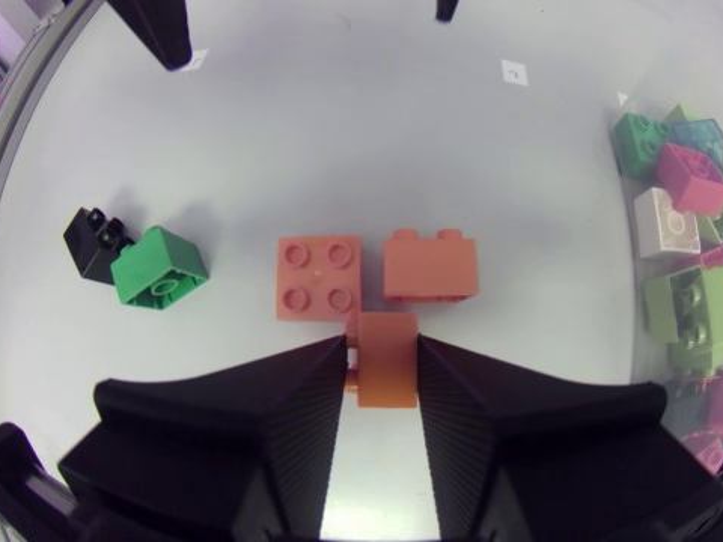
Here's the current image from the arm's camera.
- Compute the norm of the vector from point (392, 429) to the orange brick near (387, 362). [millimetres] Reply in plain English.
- The estimated distance from the orange brick near (387, 362) to point (392, 429) is 46 mm.
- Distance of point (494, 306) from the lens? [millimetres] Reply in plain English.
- The range from the camera to point (494, 306) is 137 mm.
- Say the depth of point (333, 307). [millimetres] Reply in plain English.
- The z-distance from the camera to point (333, 307) is 119 mm.
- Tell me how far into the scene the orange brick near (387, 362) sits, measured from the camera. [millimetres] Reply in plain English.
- The scene depth at the orange brick near (387, 362) is 104 mm.
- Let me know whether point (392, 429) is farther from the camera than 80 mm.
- yes
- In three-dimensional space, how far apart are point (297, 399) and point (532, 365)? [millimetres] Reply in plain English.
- The Euclidean distance from point (297, 399) to point (532, 365) measures 116 mm.
